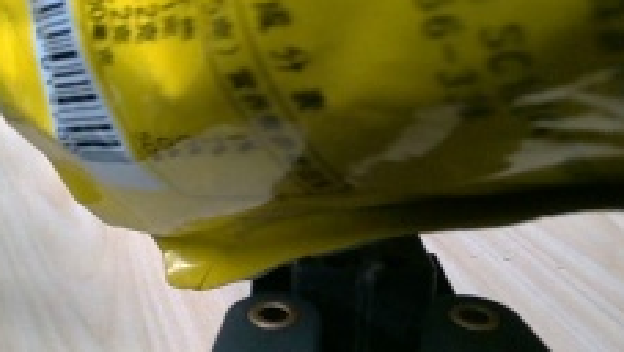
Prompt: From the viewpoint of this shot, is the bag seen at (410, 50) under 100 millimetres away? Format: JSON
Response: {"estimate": true}

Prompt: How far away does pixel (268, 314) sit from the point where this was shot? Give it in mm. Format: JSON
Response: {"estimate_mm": 75}

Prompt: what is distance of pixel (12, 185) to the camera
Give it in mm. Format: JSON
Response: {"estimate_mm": 243}

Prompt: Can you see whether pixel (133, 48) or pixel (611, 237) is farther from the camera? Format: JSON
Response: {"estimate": "pixel (611, 237)"}

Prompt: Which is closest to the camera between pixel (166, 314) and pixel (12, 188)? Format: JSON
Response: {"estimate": "pixel (166, 314)"}

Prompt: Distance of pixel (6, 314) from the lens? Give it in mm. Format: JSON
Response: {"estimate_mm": 190}

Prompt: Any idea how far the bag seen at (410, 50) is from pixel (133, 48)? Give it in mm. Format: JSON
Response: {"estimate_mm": 28}

